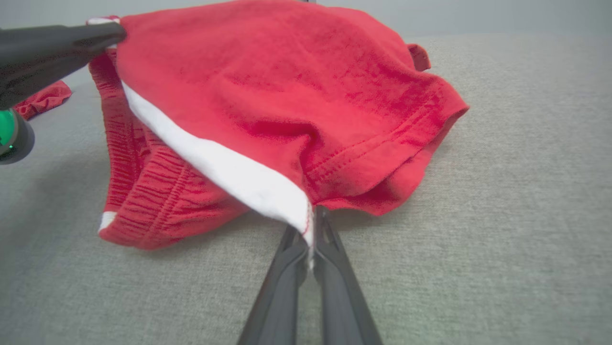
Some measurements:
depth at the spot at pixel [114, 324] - 10.9 cm.
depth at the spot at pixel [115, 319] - 11.0 cm.
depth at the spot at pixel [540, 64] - 20.0 cm.
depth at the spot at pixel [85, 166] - 19.3 cm.
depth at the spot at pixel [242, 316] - 10.1 cm.
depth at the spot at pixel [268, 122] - 11.2 cm.
